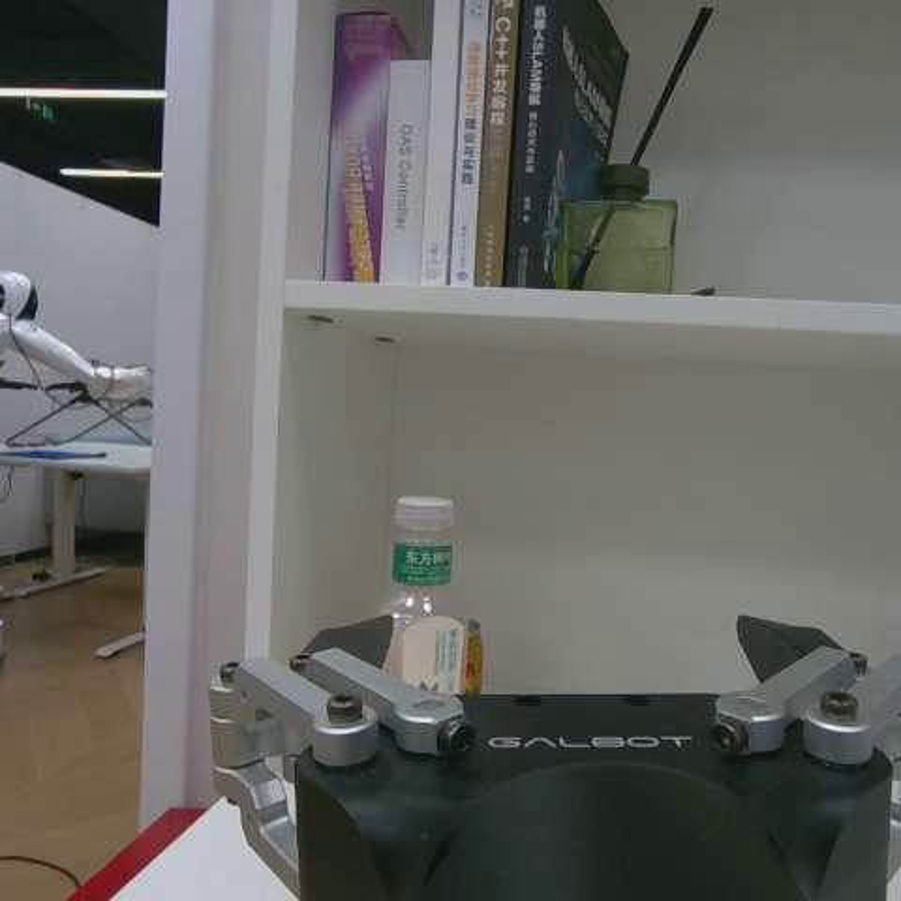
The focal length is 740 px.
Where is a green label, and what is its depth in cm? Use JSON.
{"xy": [419, 564], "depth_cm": 49.9}
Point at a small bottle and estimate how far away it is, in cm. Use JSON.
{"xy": [635, 252], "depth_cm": 56.1}
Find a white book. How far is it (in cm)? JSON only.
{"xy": [410, 74], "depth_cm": 52.6}
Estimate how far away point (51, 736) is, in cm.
215.1
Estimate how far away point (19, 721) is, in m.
2.236
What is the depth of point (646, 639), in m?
0.703
